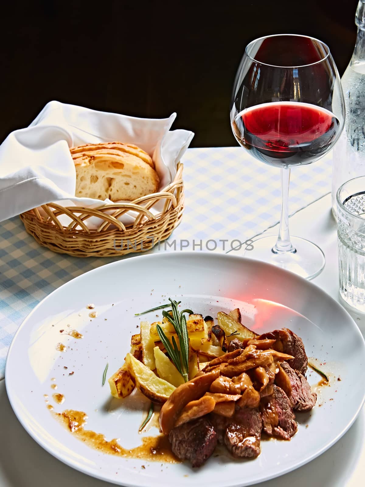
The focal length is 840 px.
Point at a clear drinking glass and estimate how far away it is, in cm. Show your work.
Location: (286, 125)
Endpoints: (286, 34), (290, 270)
Size in pixels = √((290 - 286)² + (270 - 34)²) = 236 px
Actual size ≈ 21.1 cm
Distance from the camera = focal length · actual size / size in pixels = 840 · 21.1 / 236 = 75.1 cm
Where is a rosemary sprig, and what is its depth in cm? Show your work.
Location: (181, 336)
Endpoints: (170, 297), (185, 381)
Size in pixels = √((185 - 170)² + (381 - 297)²) = 85 px
Actual size ≈ 6.9 cm
Distance from the camera = focal length · actual size / size in pixels = 840 · 6.9 / 85 = 68.2 cm
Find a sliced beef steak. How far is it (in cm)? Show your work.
Location: (278, 415)
Endpoints: (273, 386), (283, 439)
Size in pixels = √((283 - 273)² + (439 - 386)²) = 54 px
Actual size ≈ 4.0 cm
Distance from the camera = focal length · actual size / size in pixels = 840 · 4.0 / 54 = 62.2 cm
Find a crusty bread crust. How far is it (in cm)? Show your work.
Location: (114, 171)
Endpoints: (75, 166), (158, 179)
Size in pixels = √((158 - 75)² + (179 - 166)²) = 84 px
Actual size ≈ 9.2 cm
Distance from the camera = focal length · actual size / size in pixels = 840 · 9.2 / 84 = 92.0 cm
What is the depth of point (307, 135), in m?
0.74
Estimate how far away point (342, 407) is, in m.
0.64
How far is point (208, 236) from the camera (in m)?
0.89
